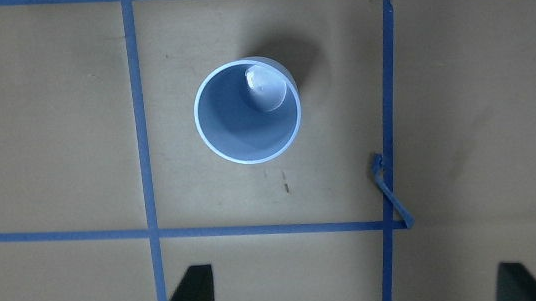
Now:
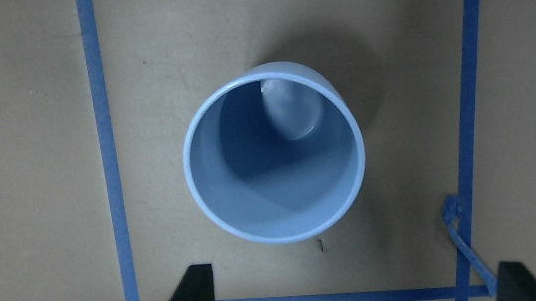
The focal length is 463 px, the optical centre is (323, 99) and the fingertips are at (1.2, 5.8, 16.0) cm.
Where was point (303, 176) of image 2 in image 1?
[270, 131]
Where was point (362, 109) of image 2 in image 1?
[315, 91]
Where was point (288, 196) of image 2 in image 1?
[259, 142]
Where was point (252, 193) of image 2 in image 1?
[237, 140]
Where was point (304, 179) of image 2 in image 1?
[270, 132]
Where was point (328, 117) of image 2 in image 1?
[287, 94]
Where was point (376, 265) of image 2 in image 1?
[326, 203]
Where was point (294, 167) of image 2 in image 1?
[265, 126]
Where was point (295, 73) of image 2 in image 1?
[265, 63]
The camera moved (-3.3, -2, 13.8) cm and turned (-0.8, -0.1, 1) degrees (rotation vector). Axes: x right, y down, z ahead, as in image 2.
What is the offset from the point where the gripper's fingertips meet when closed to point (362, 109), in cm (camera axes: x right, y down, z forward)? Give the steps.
In image 1: (315, 91)
Lens distortion: small
Corrected for the turn = (315, 91) rotated by (0.8, 0.1, -1) degrees = (316, 85)
Parallax in x = 316 - 362 = -46 px
Pixels from centre = 316 - 323 = -7 px
Depth = (focal length * move right - pixels from centre * move ahead) / parallax = (463 * (-3.3) - (-7) * 13.8) / (-46) = (-1527.9 - (-96.6)) / (-46) = -1431.3 / (-46) = 31.1 cm
Right of the camera = (x - centre x) * depth / focal length = (362 - 323) * 31.1 / 463 = 2.6 cm
Down from the camera = (y - centre y) * depth / focal length = (109 - 99) * 31.1 / 463 = 0.7 cm
From the fingertips = (right, down, depth) - fingertips = (2.6, 0.7, 31.1) - (1.2, 5.8, 16.0) = (1.4, -5.1, 15.1) cm
Between the fingers? no
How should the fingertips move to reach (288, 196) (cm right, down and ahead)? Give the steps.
In image 1: (259, 142)
Lens distortion: small
Corrected for the turn = (259, 142) rotated by (0.8, 0.1, -1) degrees = (261, 137)
Parallax in y = 137 - 196 = -59 px
Pixels from centre = 137 - 99 = 38 px
Depth = (focal length * move down - pixels from centre * move ahead) / parallax = (463 * (-2) - 38 * 13.8) / (-59) = (-926 - 524.4) / (-59) = -1450.4 / (-59) = 24.6 cm
Right of the camera = (x - centre x) * depth / focal length = (288 - 323) * 24.6 / 463 = -1.9 cm
Down from the camera = (y - centre y) * depth / focal length = (196 - 99) * 24.6 / 463 = 5.2 cm
From the fingertips = (right, down, depth) - fingertips = (-1.9, 5.2, 24.6) - (1.2, 5.8, 16.0) = (-3.1, -0.6, 8.6) cm
Between the fingers? no
